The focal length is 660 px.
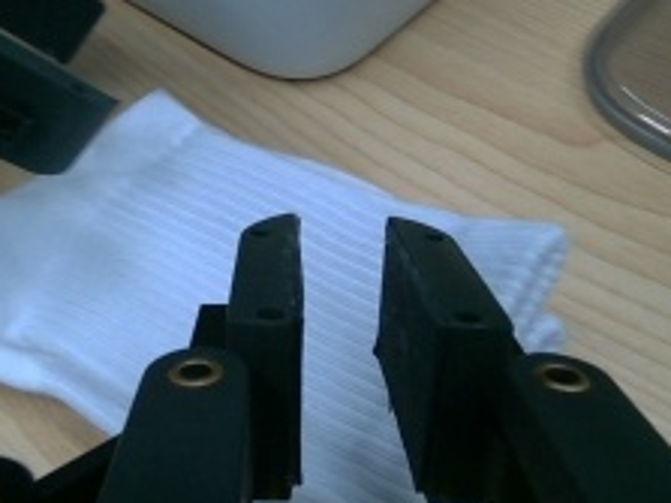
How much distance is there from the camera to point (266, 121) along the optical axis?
8.09 inches

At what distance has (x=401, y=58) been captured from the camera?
223 millimetres

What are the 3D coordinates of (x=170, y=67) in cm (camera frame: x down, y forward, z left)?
(-6.3, 21.9, 5.7)

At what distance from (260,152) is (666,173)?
0.390ft

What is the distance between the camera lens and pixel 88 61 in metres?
0.221

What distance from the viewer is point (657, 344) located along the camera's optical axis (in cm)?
16.7

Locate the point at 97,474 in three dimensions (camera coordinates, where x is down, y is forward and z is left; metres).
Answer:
(0.023, 0.065, 0.024)

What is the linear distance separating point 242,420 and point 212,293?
4.20 inches

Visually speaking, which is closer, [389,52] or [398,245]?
[398,245]

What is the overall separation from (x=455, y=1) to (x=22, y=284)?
17.6 centimetres

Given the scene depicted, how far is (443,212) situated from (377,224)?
2.0 centimetres

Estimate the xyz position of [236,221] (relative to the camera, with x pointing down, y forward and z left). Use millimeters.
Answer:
(-8, 180, 28)

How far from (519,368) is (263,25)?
0.502ft

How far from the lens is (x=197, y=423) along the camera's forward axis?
0.207 ft

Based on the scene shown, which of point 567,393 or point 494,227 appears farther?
point 494,227

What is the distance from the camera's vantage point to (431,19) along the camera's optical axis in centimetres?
23.4

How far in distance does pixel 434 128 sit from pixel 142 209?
9.2cm

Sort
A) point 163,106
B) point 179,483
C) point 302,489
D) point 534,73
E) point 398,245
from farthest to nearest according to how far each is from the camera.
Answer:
point 534,73, point 163,106, point 302,489, point 398,245, point 179,483

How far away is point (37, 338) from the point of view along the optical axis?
15.9cm

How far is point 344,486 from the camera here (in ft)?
0.433

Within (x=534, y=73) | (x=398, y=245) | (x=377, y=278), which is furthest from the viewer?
(x=534, y=73)

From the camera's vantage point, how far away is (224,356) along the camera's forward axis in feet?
0.242

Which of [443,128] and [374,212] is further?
[443,128]
